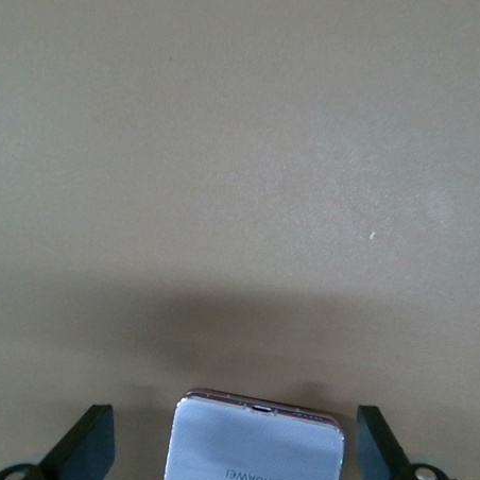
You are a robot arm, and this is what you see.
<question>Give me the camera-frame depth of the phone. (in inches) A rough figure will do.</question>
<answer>7</answer>
